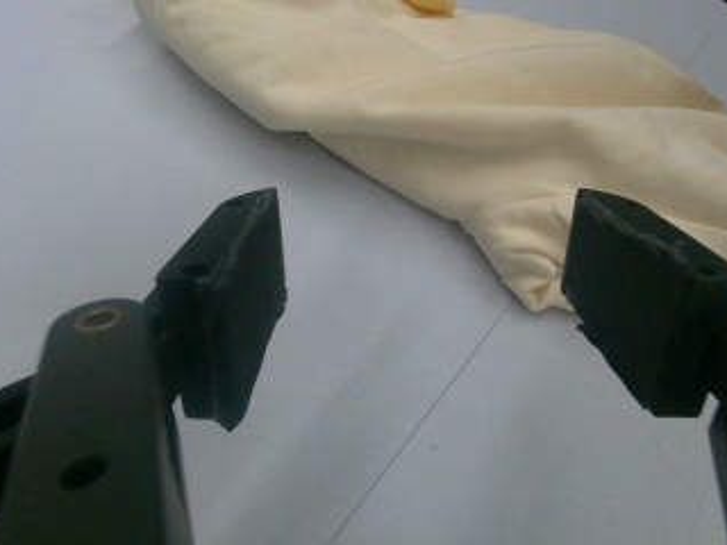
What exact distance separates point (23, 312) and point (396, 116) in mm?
149

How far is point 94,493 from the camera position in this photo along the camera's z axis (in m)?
0.052

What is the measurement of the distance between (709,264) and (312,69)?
0.180 m

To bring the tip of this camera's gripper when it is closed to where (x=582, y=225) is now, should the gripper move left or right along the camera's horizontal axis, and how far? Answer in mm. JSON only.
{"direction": "right", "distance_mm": 36}

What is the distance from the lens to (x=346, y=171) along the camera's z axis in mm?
226

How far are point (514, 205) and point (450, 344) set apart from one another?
0.200ft

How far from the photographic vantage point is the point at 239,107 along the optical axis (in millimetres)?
239

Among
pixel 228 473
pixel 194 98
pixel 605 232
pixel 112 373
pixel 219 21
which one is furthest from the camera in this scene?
pixel 194 98

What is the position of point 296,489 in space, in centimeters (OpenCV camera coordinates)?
(-2.0, 6.6, 15.2)

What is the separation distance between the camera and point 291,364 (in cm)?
17.4

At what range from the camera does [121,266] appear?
18.5 cm

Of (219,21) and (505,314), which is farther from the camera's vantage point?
(219,21)

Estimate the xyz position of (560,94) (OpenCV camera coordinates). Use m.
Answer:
(0.088, -0.080, 0.216)

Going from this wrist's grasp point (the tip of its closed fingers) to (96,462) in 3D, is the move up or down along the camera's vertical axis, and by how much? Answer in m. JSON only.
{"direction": "down", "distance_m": 0.026}

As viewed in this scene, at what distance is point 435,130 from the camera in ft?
0.642

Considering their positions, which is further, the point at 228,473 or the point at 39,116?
the point at 39,116

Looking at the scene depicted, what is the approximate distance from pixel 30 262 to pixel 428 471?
0.157 metres

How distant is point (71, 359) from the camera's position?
7.1 cm

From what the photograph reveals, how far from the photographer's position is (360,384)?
0.566 ft

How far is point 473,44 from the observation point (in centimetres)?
24.9

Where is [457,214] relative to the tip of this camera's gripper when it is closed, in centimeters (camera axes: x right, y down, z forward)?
(2.9, -2.0, 10.0)

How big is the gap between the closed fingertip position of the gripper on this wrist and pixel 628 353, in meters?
0.047

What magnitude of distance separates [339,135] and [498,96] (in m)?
0.072

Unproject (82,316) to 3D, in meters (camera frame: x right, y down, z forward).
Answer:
(-0.044, 0.007, 0.080)

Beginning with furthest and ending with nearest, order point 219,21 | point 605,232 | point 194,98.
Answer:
point 194,98, point 219,21, point 605,232

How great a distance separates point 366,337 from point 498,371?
0.051 meters

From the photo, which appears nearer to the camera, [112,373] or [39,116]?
[112,373]
